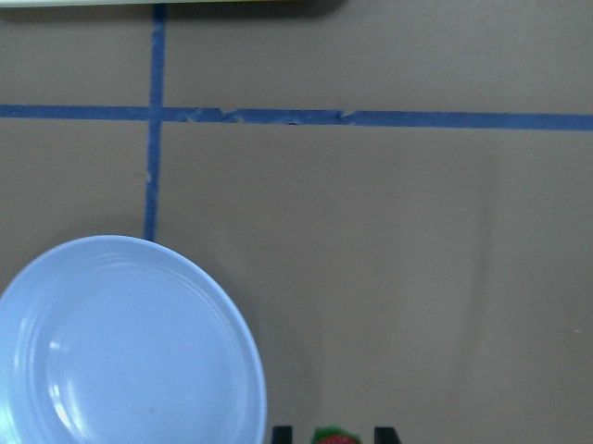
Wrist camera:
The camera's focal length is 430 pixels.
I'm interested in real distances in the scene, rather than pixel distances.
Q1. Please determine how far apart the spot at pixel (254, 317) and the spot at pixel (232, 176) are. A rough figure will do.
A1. Around 10cm.

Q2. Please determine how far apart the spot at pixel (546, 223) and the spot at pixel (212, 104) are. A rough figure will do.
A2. Around 23cm.

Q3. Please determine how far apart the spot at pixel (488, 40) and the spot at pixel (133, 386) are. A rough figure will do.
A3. Around 33cm.

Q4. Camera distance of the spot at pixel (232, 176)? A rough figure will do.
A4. Around 29cm.

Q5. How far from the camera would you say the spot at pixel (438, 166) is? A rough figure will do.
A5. Somewhere near 27cm.

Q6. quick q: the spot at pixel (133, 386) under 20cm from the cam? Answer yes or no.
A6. No.

